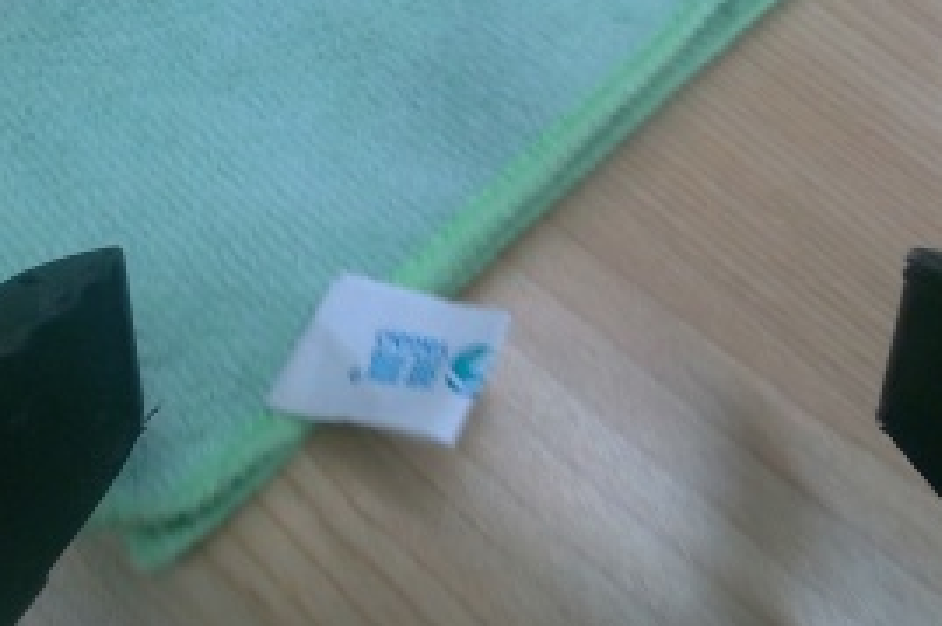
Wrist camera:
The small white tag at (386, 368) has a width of 1.9 centimeters.
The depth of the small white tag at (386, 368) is 10.6 centimeters.
